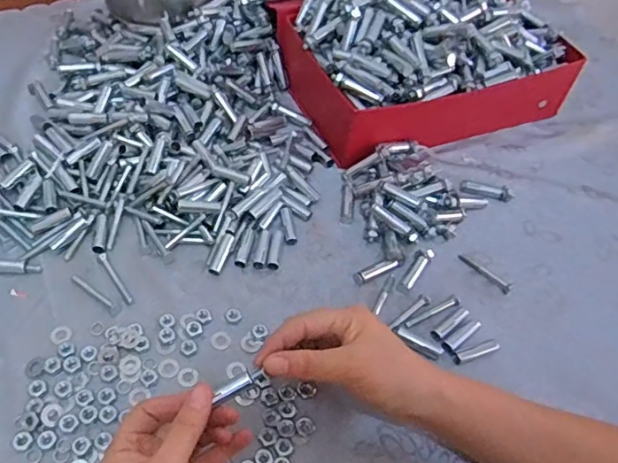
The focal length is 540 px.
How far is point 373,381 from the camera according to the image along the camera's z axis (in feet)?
1.157

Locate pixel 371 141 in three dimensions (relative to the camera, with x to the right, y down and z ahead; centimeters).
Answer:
(6.4, -9.3, 57.3)

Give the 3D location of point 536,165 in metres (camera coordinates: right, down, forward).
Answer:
(0.252, -0.073, 0.624)

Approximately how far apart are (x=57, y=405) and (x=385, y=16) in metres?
0.479

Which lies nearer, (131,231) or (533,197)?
(131,231)

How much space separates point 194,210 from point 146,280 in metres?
0.078

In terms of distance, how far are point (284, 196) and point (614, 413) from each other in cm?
34.0

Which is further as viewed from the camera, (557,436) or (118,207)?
(118,207)

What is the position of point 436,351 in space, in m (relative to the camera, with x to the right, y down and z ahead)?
(0.105, 0.100, 0.453)

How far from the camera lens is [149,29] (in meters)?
0.652

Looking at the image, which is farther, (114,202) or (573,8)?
(573,8)

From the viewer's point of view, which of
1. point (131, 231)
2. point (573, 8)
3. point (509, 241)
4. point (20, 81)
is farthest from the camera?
point (573, 8)

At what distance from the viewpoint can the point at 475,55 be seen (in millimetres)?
601

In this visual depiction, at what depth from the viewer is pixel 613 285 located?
537 millimetres

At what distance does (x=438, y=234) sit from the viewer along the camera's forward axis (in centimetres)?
53.7

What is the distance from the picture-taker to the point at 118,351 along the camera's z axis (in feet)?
1.383

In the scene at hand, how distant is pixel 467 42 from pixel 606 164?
0.717 feet

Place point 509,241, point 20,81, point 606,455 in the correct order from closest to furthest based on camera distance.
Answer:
point 606,455, point 509,241, point 20,81

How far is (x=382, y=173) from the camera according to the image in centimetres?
56.9

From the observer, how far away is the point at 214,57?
2.071 ft

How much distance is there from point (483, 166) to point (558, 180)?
81mm

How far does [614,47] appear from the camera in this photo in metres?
0.810

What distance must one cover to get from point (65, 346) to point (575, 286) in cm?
46.0
